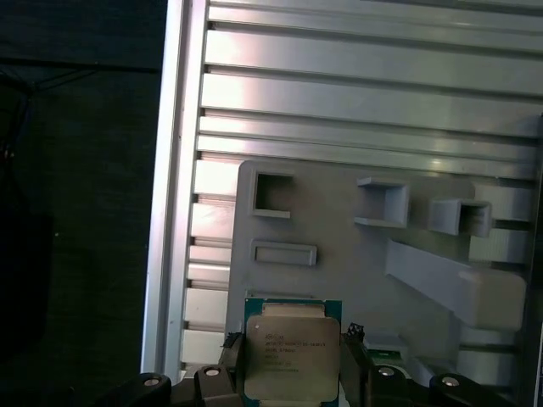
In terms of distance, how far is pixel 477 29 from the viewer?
1.002 ft

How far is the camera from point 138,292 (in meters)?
1.102

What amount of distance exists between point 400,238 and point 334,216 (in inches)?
2.51

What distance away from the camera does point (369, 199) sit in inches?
11.98

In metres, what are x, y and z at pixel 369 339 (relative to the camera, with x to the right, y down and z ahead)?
(0.088, 0.117, 0.298)

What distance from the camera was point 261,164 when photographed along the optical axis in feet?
1.005

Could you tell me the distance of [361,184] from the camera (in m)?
0.291

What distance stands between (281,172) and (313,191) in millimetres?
47

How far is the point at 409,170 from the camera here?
31.1 centimetres

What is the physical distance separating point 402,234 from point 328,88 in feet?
0.490

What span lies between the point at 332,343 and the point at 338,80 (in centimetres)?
23.8

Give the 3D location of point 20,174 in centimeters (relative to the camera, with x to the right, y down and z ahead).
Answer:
(-82.3, -11.2, 109.5)

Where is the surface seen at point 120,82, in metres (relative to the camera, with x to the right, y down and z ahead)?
(-0.489, -0.408, 1.084)

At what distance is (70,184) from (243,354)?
115.5 centimetres

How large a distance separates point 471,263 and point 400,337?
0.317ft

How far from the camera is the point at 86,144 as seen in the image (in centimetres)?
109.3

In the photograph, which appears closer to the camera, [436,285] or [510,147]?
[436,285]

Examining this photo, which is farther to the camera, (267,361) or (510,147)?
(510,147)

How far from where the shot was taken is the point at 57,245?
1100 mm

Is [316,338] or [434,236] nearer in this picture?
[316,338]

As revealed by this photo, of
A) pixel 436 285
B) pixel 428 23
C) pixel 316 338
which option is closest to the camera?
pixel 316 338

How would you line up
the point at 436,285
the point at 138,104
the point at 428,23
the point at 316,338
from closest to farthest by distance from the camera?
the point at 316,338, the point at 436,285, the point at 428,23, the point at 138,104

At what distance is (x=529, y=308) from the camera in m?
0.299
